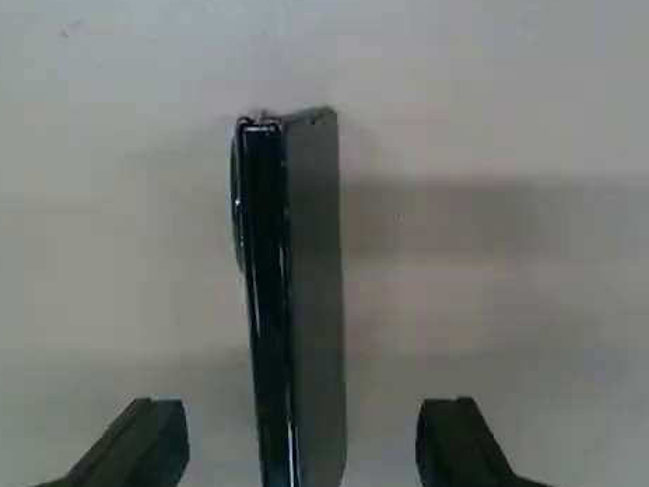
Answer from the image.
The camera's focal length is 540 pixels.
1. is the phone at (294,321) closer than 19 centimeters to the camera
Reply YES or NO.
YES
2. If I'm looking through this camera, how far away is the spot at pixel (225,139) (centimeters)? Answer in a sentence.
In this image, the depth of the spot at pixel (225,139) is roughly 20.2 centimeters.
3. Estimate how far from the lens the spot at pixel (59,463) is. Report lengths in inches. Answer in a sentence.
The camera is separated from the spot at pixel (59,463) by 9.9 inches.
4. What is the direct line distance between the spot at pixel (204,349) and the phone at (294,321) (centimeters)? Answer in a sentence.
The real-world distance between the spot at pixel (204,349) and the phone at (294,321) is approximately 9.1 centimeters.
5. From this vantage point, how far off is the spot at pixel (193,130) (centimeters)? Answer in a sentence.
In this image, the depth of the spot at pixel (193,130) is roughly 20.2 centimeters.
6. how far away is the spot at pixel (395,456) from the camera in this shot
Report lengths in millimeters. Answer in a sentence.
The spot at pixel (395,456) lies at roughly 238 millimeters from the camera.
